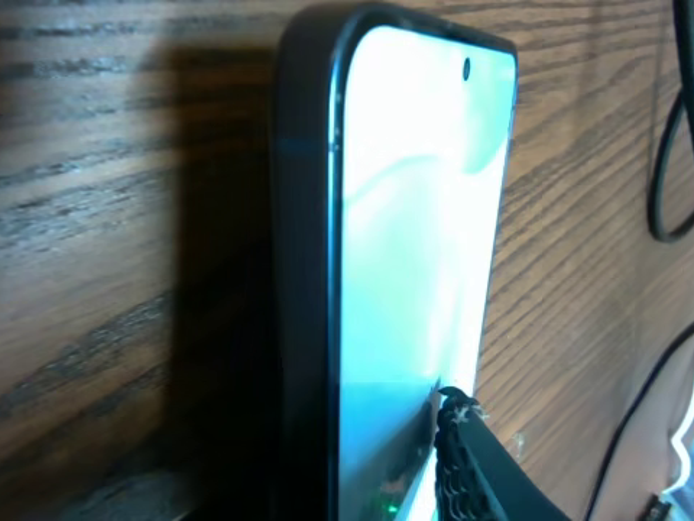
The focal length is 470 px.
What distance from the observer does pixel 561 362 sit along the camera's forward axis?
19.0 centimetres

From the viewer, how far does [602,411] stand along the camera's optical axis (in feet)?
0.838

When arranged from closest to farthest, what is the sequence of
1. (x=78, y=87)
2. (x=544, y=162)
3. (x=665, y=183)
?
(x=78, y=87) → (x=544, y=162) → (x=665, y=183)

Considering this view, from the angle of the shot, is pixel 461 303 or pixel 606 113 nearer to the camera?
pixel 461 303

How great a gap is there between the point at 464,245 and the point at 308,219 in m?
0.046

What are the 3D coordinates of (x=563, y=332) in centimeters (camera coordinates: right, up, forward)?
(8.5, -2.8, 18.1)

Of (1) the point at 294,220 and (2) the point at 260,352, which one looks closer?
(1) the point at 294,220

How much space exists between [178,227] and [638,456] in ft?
1.444

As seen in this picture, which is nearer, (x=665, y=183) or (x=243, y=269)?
(x=243, y=269)

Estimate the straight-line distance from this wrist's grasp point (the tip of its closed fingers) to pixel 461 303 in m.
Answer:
0.034

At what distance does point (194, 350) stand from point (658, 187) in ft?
0.662

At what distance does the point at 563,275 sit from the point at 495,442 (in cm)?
10.8

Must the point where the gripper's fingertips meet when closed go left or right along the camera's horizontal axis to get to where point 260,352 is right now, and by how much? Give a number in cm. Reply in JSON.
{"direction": "left", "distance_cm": 1.7}

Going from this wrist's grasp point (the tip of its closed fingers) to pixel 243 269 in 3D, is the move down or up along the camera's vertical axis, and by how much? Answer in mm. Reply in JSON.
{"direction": "up", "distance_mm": 32}

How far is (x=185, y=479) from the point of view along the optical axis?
8.3cm

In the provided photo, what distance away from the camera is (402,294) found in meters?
0.076

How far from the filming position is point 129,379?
7.1cm

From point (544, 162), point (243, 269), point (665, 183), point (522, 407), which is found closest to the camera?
point (243, 269)

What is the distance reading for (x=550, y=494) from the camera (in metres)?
0.236

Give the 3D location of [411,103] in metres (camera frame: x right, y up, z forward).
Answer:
(0.009, 0.022, 0.066)

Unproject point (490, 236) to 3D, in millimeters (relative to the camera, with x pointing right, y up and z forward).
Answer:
(33, 5, 106)

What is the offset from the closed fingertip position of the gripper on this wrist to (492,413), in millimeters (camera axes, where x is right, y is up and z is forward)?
(49, -18, 64)

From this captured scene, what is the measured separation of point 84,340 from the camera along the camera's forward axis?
0.214 ft

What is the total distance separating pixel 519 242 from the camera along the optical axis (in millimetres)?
137

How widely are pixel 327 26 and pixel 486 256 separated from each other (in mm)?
68

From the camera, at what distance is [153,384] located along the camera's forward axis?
0.074 m
